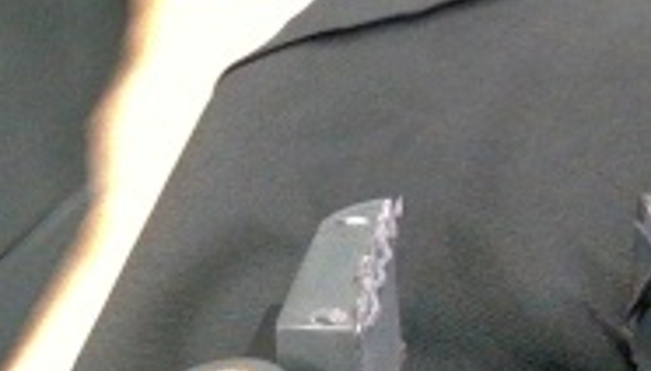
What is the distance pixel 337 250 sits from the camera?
0.094m

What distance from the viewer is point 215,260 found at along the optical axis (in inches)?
7.88

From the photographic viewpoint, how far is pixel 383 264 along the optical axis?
0.094 metres

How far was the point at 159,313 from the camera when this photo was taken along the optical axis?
195mm

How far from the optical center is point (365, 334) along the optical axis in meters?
0.080

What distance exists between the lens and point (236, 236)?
0.202m

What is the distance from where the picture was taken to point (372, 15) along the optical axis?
0.726 ft

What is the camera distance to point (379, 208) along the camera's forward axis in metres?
0.111

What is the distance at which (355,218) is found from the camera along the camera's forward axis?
10.9cm

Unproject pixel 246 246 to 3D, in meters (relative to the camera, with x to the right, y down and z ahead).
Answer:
(-0.019, 0.016, 0.201)
